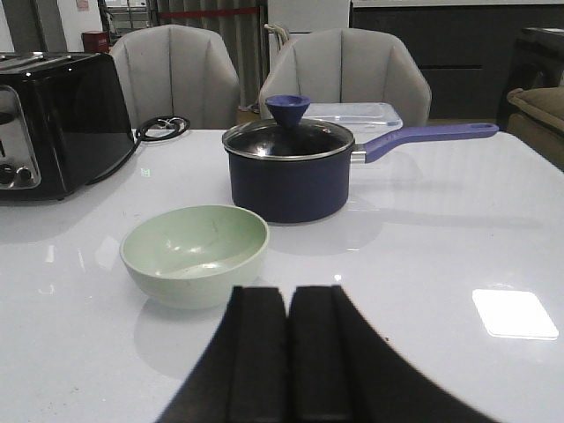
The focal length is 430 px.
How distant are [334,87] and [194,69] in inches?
20.11

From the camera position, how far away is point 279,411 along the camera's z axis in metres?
0.074

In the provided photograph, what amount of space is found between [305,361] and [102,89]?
0.693 metres

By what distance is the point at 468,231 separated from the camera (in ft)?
1.698

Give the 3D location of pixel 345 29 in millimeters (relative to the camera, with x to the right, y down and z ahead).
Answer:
(205, -534, 1358)

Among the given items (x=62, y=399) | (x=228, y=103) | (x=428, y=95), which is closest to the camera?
(x=62, y=399)

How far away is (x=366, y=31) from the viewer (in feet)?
4.399

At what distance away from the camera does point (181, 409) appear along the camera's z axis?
73mm

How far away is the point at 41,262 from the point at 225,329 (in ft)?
1.511

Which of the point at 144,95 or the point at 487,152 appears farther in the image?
the point at 144,95

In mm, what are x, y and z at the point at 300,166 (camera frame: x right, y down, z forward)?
(25, -39, 499)

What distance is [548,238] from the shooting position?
498 mm

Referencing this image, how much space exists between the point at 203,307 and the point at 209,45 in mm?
1311

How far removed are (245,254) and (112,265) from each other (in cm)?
14.7

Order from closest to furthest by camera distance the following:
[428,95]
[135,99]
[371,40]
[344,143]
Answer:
[344,143] → [428,95] → [371,40] → [135,99]

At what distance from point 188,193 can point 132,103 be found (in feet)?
3.393

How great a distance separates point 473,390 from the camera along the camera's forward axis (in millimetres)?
312

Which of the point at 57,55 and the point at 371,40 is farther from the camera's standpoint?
the point at 371,40

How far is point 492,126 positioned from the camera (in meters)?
0.544

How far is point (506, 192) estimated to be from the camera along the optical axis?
2.008 feet

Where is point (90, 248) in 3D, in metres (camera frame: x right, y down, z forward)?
(-0.219, 0.054, 0.506)

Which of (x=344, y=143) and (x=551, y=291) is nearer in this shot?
(x=551, y=291)

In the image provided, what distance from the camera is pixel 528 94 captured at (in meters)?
1.533
